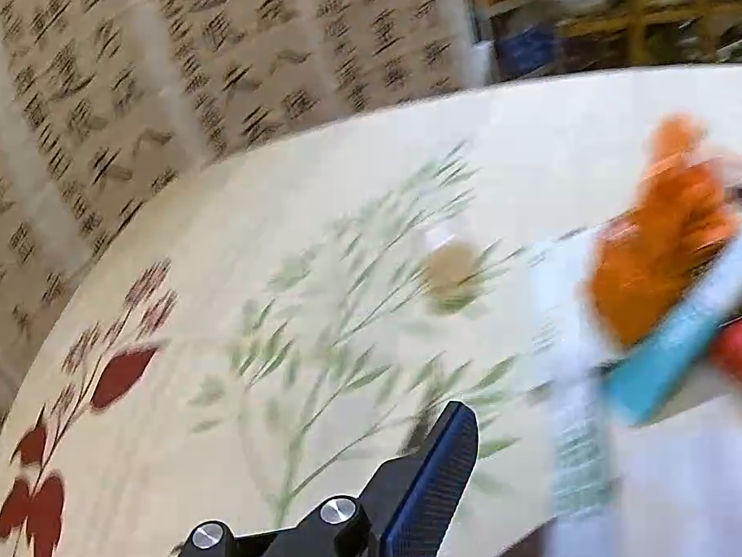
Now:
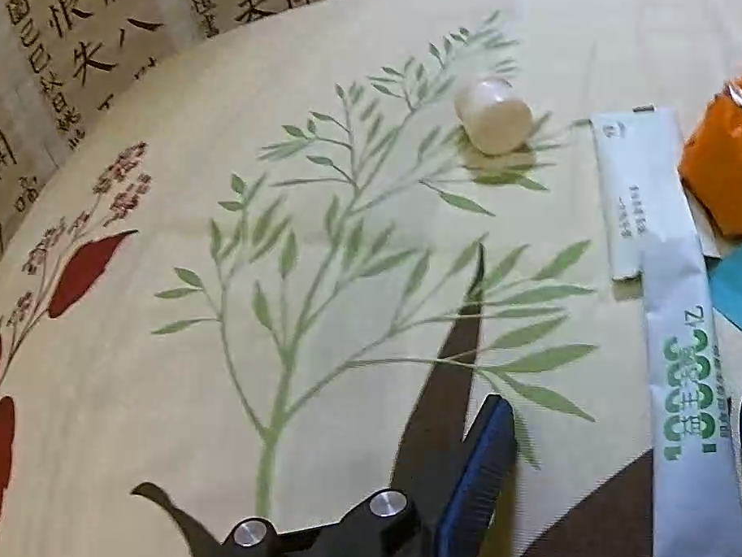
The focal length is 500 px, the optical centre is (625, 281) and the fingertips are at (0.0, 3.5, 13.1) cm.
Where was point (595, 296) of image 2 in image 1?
[520, 399]
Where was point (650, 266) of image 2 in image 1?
[559, 374]
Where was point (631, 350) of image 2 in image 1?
[544, 440]
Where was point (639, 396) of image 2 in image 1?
[548, 476]
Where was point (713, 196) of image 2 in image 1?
[610, 312]
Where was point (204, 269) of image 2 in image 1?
[226, 381]
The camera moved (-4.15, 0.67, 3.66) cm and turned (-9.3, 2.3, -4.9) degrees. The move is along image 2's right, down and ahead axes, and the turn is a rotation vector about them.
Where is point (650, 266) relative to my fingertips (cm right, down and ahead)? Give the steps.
Match in image 1: (559, 374)
Lens distortion: small
Without the rotation = (559, 374) rotated by (9.3, -2.3, 4.9) degrees = (535, 285)
Parallax in x = 535 − 650 = -115 px
Pixels from centre = 535 − 625 = -90 px
Depth = (focal length × move right − pixels from centre × move ahead) / parallax = (500 × (-4.15) − (-90) × 3.66) / (-115) = (-2075 − (-329.4)) / (-115) = -1745.6 / (-115) = 15.2 cm
Right of the camera = (x − centre x) × depth / focal length = (650 − 625) × 15.2 / 500 = 0.8 cm
Down from the camera = (y − centre y) × depth / focal length = (266 − 281) × 15.2 / 500 = -0.5 cm
Offset = (right, down, depth) − fingertips = (0.8, -0.5, 15.2) − (0.0, 3.5, 13.1) = (0.8, -4.0, 2.1) cm
Between the fingers? no
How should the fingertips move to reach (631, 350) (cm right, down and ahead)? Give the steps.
Match in image 1: (544, 440)
Lens distortion: small
Without the rotation = (544, 440) rotated by (9.3, -2.3, 4.9) degrees = (517, 347)
Parallax in x = 517 − 631 = -114 px
Pixels from centre = 517 − 625 = -108 px
Depth = (focal length × move right − pixels from centre × move ahead) / parallax = (500 × (-4.15) − (-108) × 3.66) / (-114) = (-2075 − (-395.28)) / (-114) = -1679.72 / (-114) = 14.7 cm
Right of the camera = (x − centre x) × depth / focal length = (631 − 625) × 14.7 / 500 = 0.2 cm
Down from the camera = (y − centre y) × depth / focal length = (350 − 281) × 14.7 / 500 = 2.0 cm
Offset = (right, down, depth) − fingertips = (0.2, 2.0, 14.7) − (0.0, 3.5, 13.1) = (0.2, -1.5, 1.6) cm
Between the fingers? no
